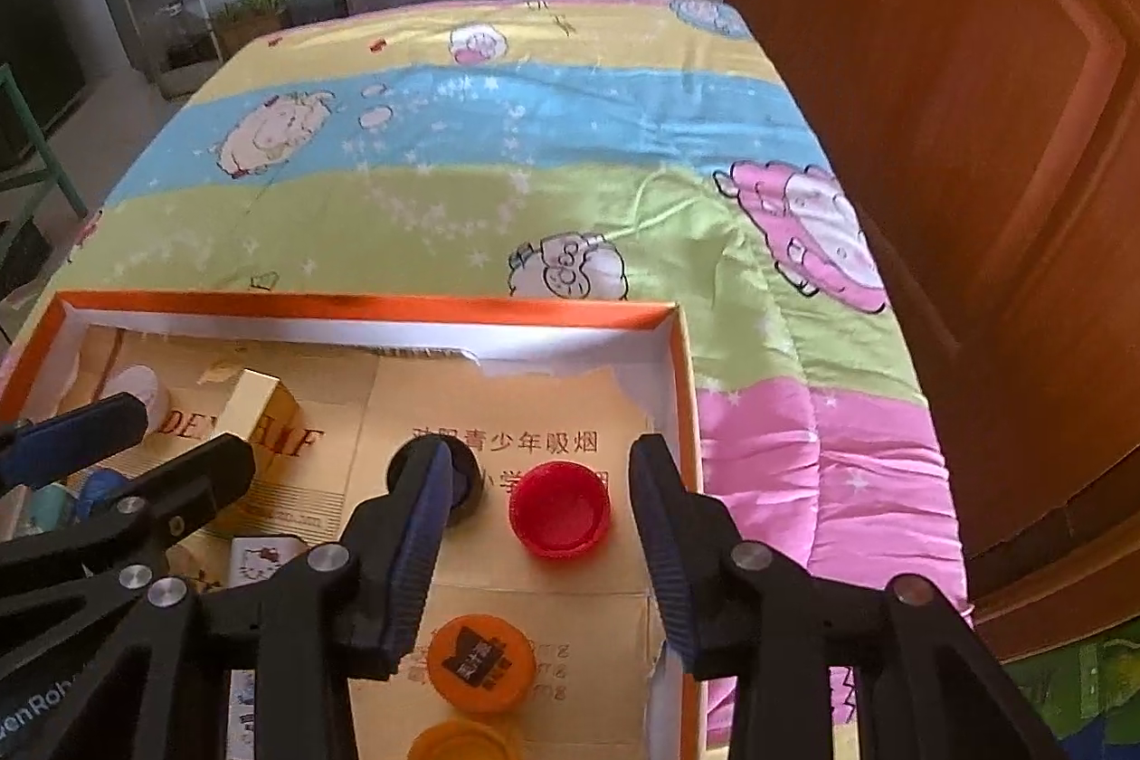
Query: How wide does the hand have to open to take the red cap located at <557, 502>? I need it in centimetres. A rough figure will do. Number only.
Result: 3
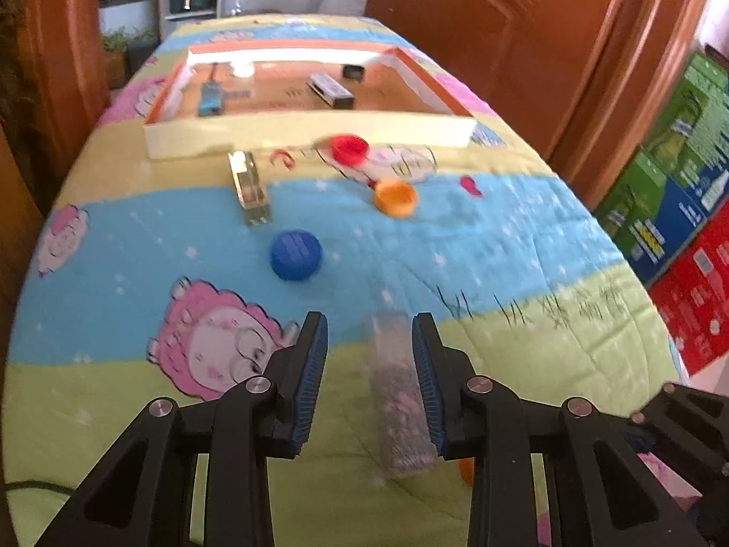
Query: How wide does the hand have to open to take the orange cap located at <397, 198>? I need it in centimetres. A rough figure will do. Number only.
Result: 3
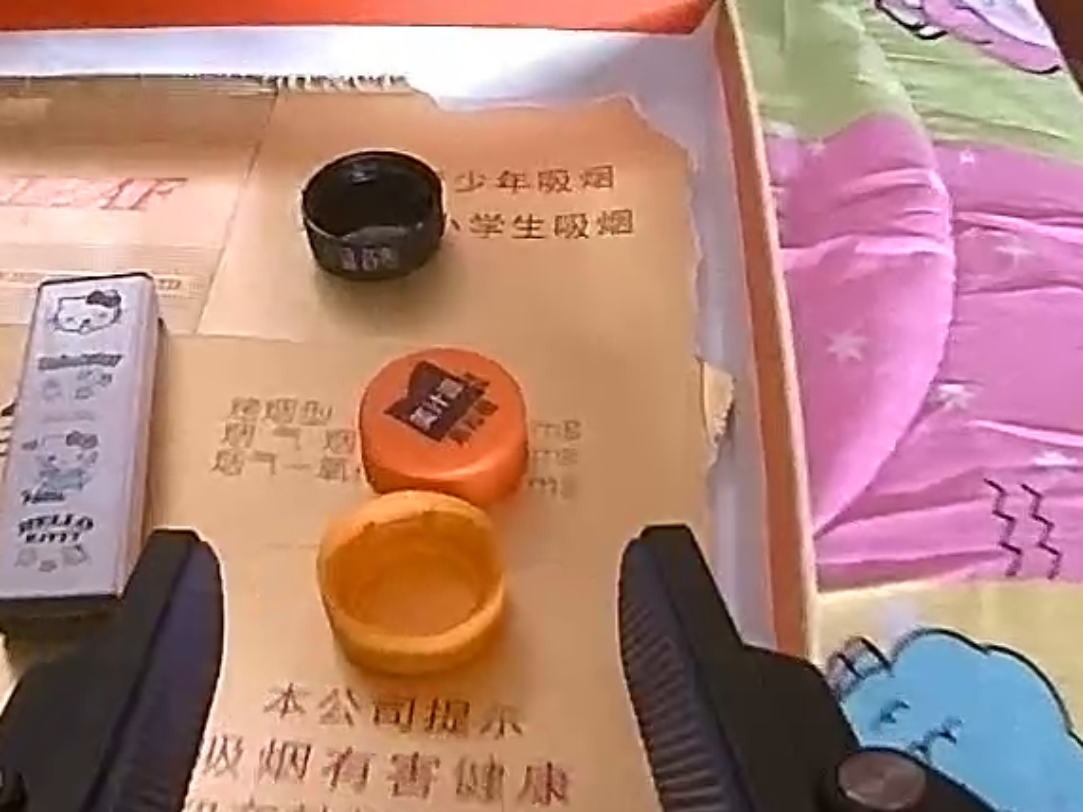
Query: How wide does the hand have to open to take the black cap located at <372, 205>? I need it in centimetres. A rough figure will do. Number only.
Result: 3
